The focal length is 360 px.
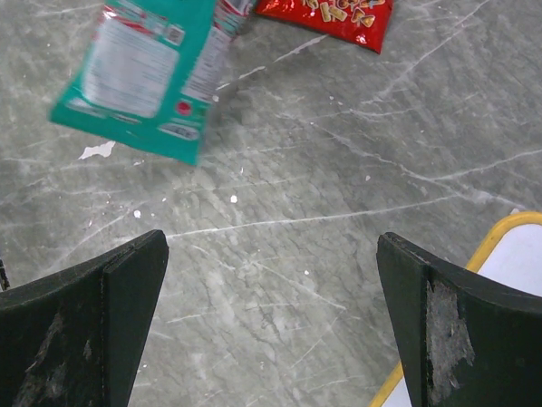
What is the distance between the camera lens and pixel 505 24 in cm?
37.3

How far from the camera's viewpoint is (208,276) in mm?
331

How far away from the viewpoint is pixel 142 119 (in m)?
0.296

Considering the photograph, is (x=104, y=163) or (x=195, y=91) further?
(x=104, y=163)

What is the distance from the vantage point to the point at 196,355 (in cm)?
31.6

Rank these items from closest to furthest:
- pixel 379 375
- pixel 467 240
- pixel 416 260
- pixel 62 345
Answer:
1. pixel 62 345
2. pixel 416 260
3. pixel 379 375
4. pixel 467 240

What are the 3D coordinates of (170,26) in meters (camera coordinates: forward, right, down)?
(0.265, -0.075, -0.133)

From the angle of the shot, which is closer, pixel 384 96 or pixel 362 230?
pixel 362 230

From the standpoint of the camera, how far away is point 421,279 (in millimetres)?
104

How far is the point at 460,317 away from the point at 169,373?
293 mm

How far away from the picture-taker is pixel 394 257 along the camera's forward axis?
127 mm

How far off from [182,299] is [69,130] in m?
0.217

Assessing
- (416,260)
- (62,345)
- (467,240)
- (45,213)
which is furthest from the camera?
(45,213)

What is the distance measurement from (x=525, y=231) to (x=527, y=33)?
0.994 feet

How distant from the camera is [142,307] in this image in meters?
0.125

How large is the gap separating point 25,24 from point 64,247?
275 mm

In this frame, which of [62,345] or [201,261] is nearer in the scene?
[62,345]

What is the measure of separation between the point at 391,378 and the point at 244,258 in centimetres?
15.6

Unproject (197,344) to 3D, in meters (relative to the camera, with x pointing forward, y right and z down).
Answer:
(0.318, -0.065, 0.123)

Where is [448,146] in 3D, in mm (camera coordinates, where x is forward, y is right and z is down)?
(344, 176, -57)

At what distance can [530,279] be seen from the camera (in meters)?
0.195

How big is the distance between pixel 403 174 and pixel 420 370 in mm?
262

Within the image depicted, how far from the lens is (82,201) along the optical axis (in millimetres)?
358
